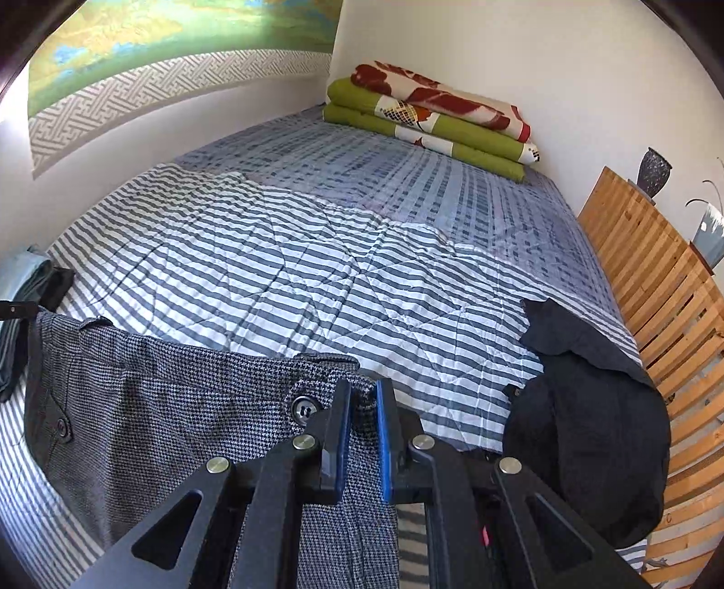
| depth of the spot at (361, 247) | 17.3 inches |
| distance from camera to the spot at (605, 318) | 17.4 inches |
| farther from camera (the spot at (537, 427) vs the spot at (252, 260)) | the spot at (252, 260) |
| depth at the spot at (137, 247) | 15.2 inches |
